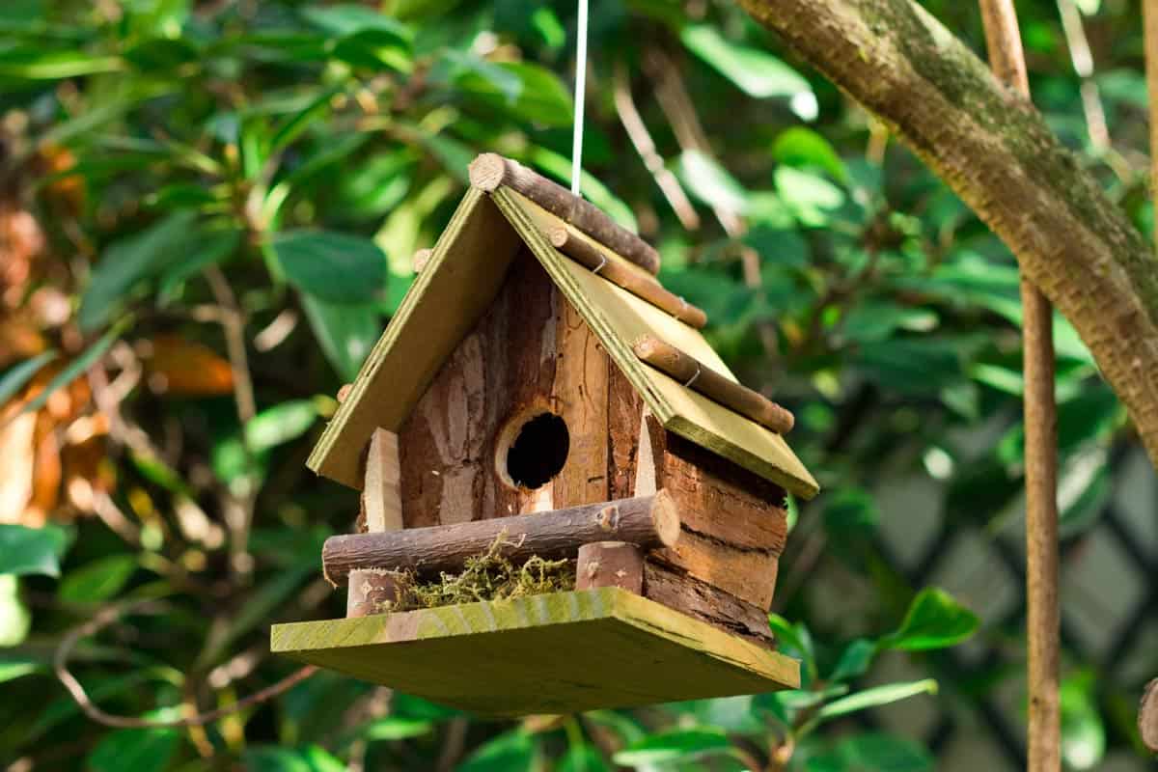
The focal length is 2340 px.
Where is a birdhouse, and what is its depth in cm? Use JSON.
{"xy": [555, 478], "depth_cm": 87.6}
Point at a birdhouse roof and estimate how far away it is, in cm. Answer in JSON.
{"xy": [585, 289], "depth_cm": 85.2}
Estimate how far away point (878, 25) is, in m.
0.890
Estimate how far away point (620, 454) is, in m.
0.862
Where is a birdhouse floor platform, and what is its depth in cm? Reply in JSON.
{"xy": [539, 651], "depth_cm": 82.7}
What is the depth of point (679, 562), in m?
0.838
